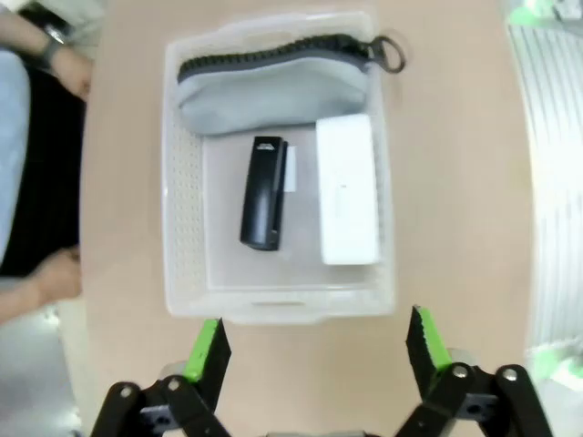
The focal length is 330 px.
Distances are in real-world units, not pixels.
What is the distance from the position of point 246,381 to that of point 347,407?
0.125 metres

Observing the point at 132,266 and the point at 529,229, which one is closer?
the point at 529,229

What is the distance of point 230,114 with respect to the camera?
32.4cm

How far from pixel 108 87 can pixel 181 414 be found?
1.549 ft

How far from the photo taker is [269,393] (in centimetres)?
36.0

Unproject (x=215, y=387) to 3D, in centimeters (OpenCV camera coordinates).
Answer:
(-2.9, 6.2, 11.2)

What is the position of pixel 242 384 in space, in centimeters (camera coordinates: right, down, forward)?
(-5.9, 19.5, 36.5)

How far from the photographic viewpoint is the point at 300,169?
14.09 inches

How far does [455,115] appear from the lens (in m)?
0.334

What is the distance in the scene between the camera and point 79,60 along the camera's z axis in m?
0.437

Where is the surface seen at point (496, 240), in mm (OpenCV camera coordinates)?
(234, 20, 327)

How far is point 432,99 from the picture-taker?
337mm

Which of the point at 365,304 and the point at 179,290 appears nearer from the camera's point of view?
the point at 365,304

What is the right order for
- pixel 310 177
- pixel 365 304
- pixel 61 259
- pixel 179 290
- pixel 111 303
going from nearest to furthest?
1. pixel 365 304
2. pixel 179 290
3. pixel 310 177
4. pixel 111 303
5. pixel 61 259

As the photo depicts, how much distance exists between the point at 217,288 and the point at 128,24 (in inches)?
16.41

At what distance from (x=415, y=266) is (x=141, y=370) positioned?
37.3cm

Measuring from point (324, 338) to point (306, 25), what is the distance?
1.092ft

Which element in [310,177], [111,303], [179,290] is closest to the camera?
[179,290]

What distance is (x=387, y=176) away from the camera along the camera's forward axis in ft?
0.903

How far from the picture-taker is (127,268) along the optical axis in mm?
392

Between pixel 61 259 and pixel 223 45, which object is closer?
pixel 223 45

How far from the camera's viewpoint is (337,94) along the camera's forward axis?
29.1 cm

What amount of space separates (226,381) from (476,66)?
0.493 m
